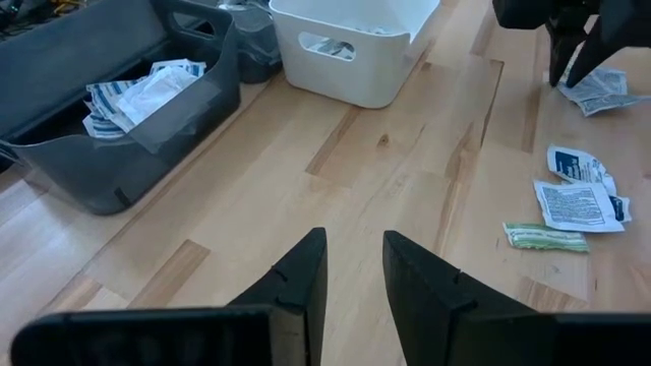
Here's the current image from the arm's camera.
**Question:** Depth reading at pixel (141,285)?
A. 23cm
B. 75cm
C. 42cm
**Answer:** A. 23cm

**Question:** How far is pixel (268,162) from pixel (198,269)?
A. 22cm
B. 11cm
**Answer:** B. 11cm

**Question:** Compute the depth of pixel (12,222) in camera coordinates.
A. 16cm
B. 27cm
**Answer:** B. 27cm

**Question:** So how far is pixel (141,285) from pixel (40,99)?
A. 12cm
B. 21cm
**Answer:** B. 21cm

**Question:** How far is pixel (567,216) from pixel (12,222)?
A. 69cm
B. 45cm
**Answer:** B. 45cm

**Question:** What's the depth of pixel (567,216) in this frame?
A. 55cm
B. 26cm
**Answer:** B. 26cm

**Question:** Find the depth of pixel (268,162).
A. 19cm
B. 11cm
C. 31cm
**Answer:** C. 31cm

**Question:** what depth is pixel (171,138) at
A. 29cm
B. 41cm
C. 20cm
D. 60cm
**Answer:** A. 29cm

